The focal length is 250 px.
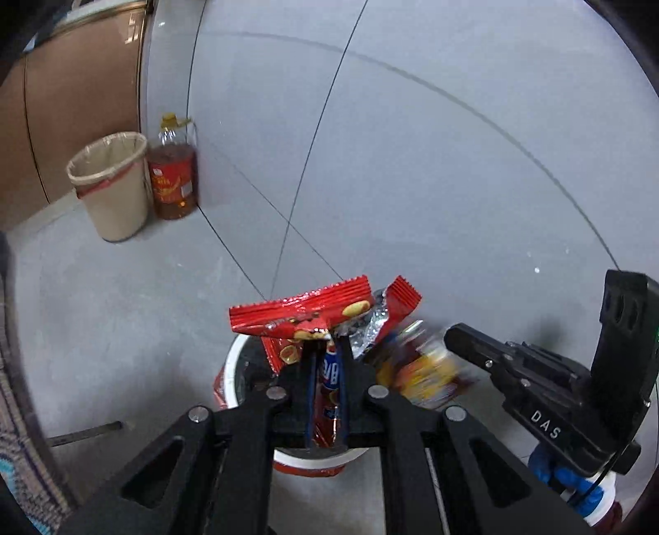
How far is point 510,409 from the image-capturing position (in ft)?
0.308

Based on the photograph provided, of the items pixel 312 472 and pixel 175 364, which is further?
pixel 175 364

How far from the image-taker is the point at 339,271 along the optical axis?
39.9 cm

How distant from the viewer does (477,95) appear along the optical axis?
0.149 metres

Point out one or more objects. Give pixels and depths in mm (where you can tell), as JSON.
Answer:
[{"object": "blurred yellow-red packet", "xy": [424, 371]}, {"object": "white-rimmed red paper cup", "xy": [233, 356], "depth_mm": 311}, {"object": "red-labelled oil bottle", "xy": [173, 173], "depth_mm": 606}, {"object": "crinkled red foil snack wrapper", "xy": [305, 315], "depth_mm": 101}, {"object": "grey tiled floor", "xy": [124, 309], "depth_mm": 515}]

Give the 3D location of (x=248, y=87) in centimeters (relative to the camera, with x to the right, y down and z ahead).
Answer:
(-14.4, -35.0, 35.3)

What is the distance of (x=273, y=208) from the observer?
455 mm

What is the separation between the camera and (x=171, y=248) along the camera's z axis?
67.3 centimetres

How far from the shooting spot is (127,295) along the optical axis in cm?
53.9

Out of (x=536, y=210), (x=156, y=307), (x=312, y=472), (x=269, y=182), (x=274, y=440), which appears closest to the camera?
(x=274, y=440)

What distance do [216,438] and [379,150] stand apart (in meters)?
0.288

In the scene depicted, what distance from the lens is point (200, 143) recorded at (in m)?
0.592

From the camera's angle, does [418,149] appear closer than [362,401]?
No

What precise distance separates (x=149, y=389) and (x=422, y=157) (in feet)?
2.186

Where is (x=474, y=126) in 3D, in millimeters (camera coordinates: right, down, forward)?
(133, -135, 169)

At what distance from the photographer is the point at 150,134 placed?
572mm

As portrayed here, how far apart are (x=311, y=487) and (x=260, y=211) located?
0.616 meters

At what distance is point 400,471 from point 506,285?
0.236m
